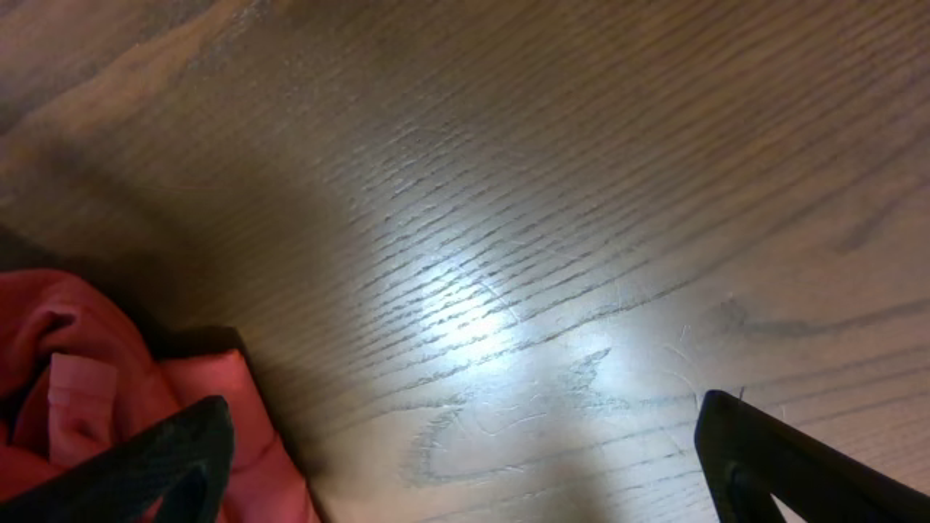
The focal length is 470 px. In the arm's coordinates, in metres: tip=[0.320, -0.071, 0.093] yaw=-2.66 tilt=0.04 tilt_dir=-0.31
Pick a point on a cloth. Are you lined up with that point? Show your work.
Cloth: pixel (105, 392)
Where the gripper would land: (469, 244)
Offset right in the picture: about -0.146 m
Offset up in the picture: about -0.056 m
Picture right, in the arm's axes = (cos(yaw), sin(yaw)) = (cos(-2.66), sin(-2.66)) = (-0.886, -0.463)
Picture up, in the arm's axes = (-sin(yaw), cos(yaw)) = (0.463, -0.886)
Move = offset right * picture right + offset up * picture up = -0.146 * (-0.886, -0.463) + (-0.056) * (0.463, -0.886) = (0.103, 0.117) m
New position = tip + move = (0.320, -0.071) + (0.103, 0.117) = (0.423, 0.046) m
Length of the move = sqrt(0.103^2 + 0.117^2) = 0.156 m
Lined up (within 0.02 m)? 0.156 >= 0.02, so no
